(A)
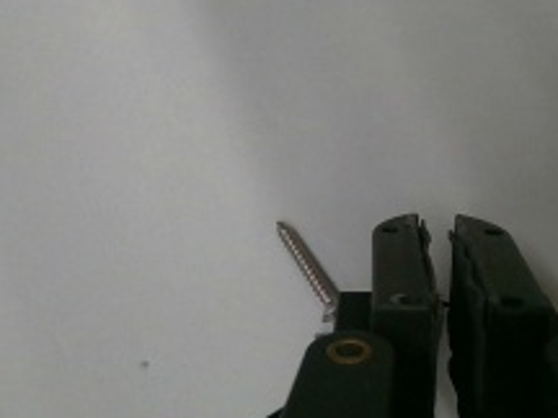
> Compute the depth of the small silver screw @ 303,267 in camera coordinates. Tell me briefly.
Depth: 4.7 in.
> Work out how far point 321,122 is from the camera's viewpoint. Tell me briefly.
I'd say 5.1 in.
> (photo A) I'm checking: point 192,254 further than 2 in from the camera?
yes
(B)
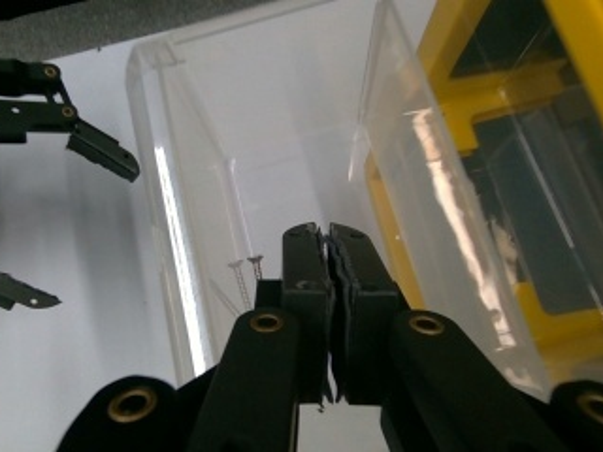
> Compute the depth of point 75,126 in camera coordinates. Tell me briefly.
8.5 in, roughly.
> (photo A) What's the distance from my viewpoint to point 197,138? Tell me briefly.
5.3 in or so.
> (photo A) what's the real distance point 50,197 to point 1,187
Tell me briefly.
My estimate is 0.5 in.
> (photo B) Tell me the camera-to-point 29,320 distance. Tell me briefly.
Looks like 11.1 in.
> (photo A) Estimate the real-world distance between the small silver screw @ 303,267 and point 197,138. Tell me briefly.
Approximately 1.6 in.
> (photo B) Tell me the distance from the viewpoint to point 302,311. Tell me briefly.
Looks like 2.9 in.
